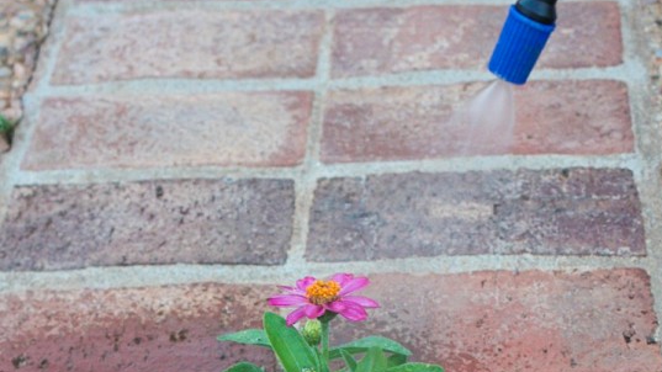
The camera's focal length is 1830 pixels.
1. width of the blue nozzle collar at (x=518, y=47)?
About 2.4 centimeters.
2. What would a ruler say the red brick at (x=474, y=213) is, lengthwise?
About 19.4 centimeters.
